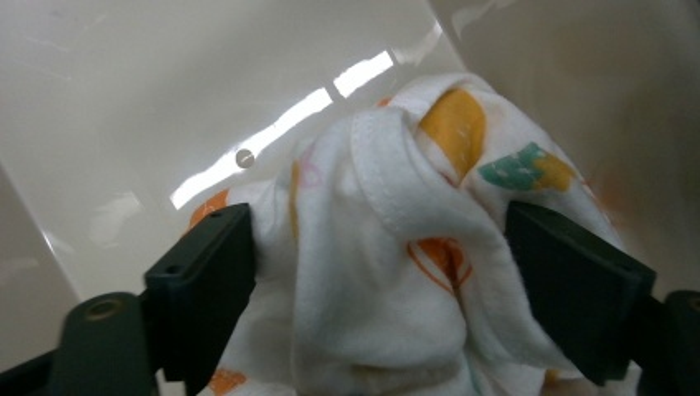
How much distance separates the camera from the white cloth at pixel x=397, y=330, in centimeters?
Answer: About 8.3 cm
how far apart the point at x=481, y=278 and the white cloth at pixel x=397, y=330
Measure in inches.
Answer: About 0.9 in
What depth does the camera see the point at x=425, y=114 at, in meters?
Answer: About 0.088 m
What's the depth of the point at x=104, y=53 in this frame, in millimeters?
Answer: About 134 mm
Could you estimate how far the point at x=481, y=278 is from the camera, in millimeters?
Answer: About 86 mm
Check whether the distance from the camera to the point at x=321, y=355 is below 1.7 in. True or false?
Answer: False
